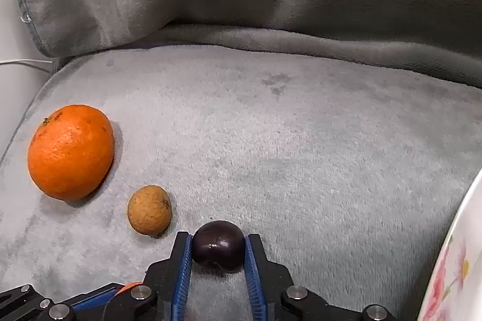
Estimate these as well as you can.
<question>If a robot planned a grasp for the brown longan assuming it was the size of the large orange seen at (71,151), would it overestimate or underestimate the object's width?</question>
<answer>overestimate</answer>
<question>If the wrist camera were rolled a half turn about its viewing axis before the shot, which side of the large orange seen at (71,151) would the brown longan appear on, right or left?</question>
<answer>left</answer>
<question>Cropping away the half of the image without the large orange seen at (71,151), which half would be kept, left or right?</question>
<answer>left</answer>
<question>Is a small cleared corner of the counter enough for the large orange seen at (71,151) if it's enough for the brown longan?</question>
<answer>no</answer>
<question>If the image is split into two equal columns numbered 0 and 1 from the right, which holds the brown longan, column 1 or column 0?</question>
<answer>column 1</answer>
